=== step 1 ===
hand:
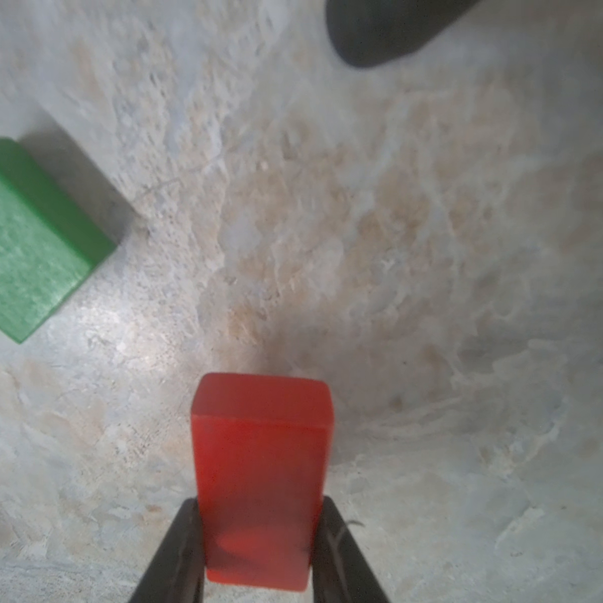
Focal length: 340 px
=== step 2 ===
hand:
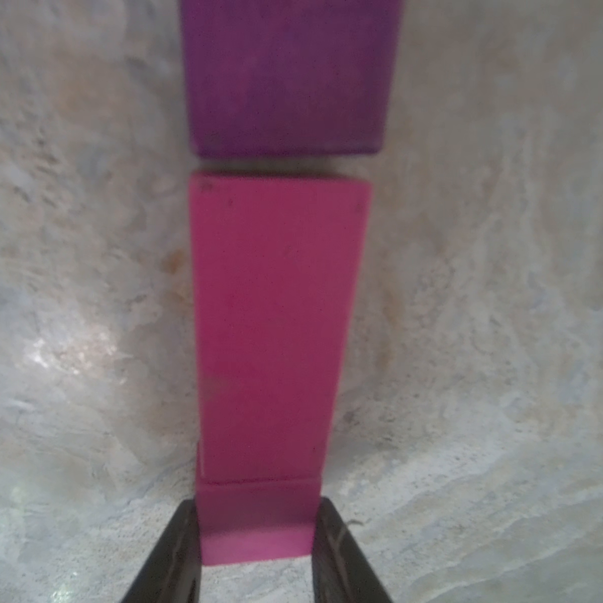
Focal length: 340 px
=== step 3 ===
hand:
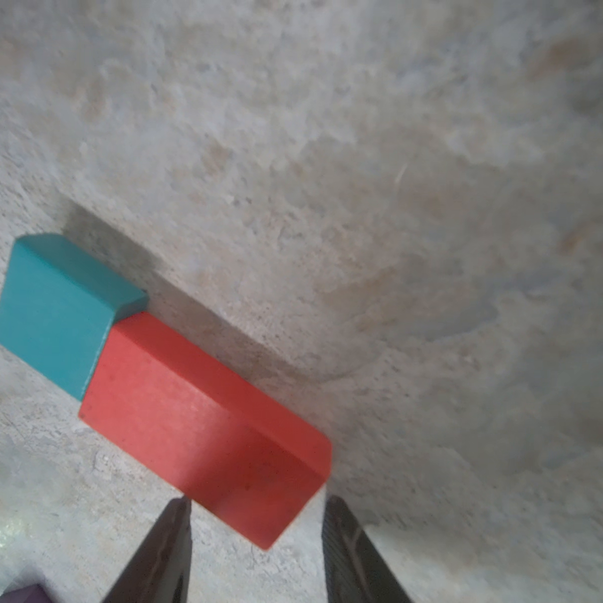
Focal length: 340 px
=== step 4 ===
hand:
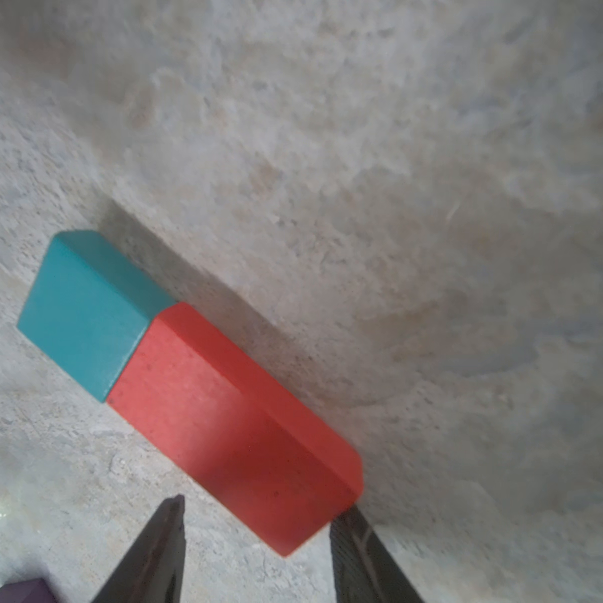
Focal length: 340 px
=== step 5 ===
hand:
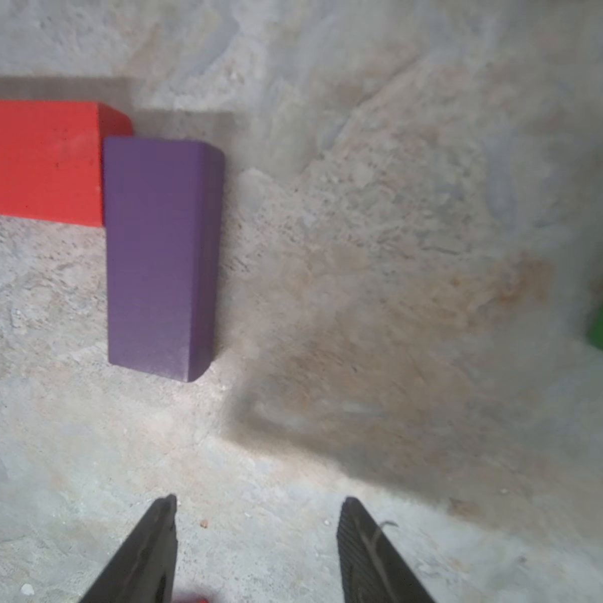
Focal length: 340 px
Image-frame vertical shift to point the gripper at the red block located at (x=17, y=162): up
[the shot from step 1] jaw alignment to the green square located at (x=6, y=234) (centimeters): left: 5.4, up: 7.0
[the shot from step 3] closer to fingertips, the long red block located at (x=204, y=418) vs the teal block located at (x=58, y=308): long red block
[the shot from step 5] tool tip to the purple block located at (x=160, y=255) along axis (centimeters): 2.7
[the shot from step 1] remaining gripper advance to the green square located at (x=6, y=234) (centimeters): 0.9
